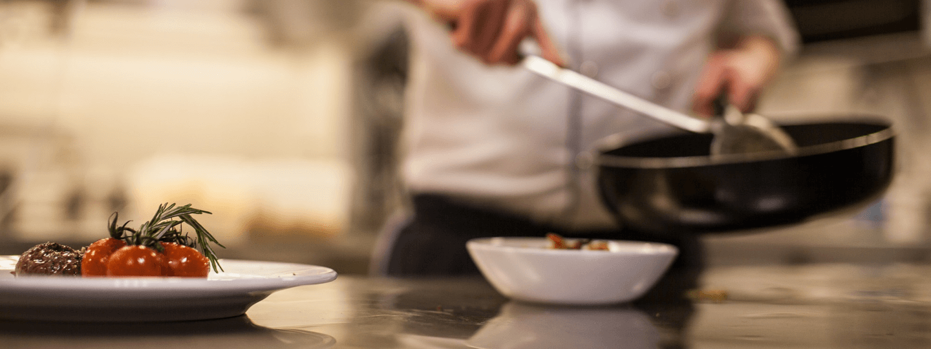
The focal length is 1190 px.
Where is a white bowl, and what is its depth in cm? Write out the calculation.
Position in the image: (570, 269)
Opposite edges: (478, 267), (664, 271)
Size in pixels = √((664 − 478)² + (271 − 267)²) = 186 px
Physical size ≈ 13.2 cm
Depth = focal length × physical size / size in pixels = 1190 × 13.2 / 186 = 84.5 cm
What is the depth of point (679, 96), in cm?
136.7
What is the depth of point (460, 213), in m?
1.298
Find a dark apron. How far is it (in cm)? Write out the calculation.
Position in the image: (471, 222)
Opposite edges: (399, 236), (697, 242)
Size in pixels = √((697 − 399)² + (242 − 236)²) = 298 px
Physical size ≈ 32.7 cm
Depth = focal length × physical size / size in pixels = 1190 × 32.7 / 298 = 130.6 cm
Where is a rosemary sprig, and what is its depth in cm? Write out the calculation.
Position in the image: (169, 231)
Opposite edges: (110, 222), (225, 247)
Size in pixels = √((225 − 110)² + (247 − 222)²) = 118 px
Physical size ≈ 7.6 cm
Depth = focal length × physical size / size in pixels = 1190 × 7.6 / 118 = 76.6 cm
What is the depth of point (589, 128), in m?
1.313
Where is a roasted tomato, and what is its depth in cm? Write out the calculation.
Position in the image: (137, 262)
Opposite edges: (107, 262), (167, 264)
Size in pixels = √((167 − 107)² + (264 − 262)²) = 60 px
Physical size ≈ 3.6 cm
Depth = focal length × physical size / size in pixels = 1190 × 3.6 / 60 = 71.4 cm
